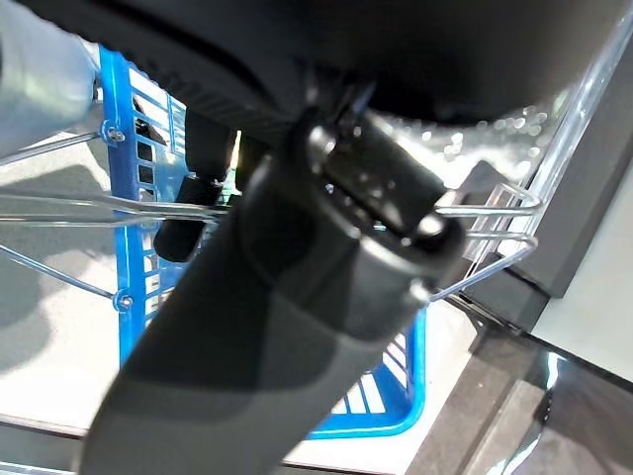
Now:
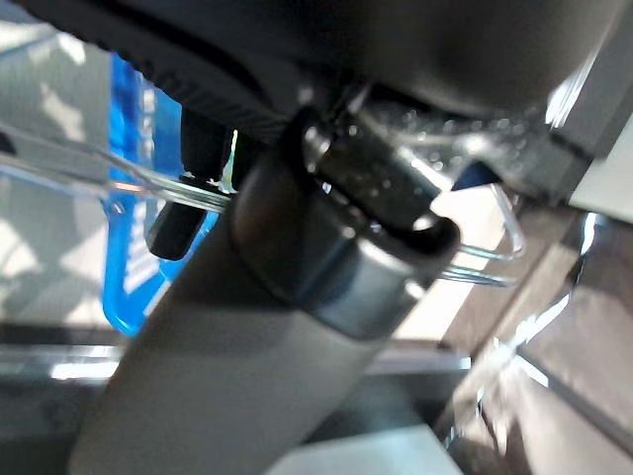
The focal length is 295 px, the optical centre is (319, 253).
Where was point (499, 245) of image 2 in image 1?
[466, 371]
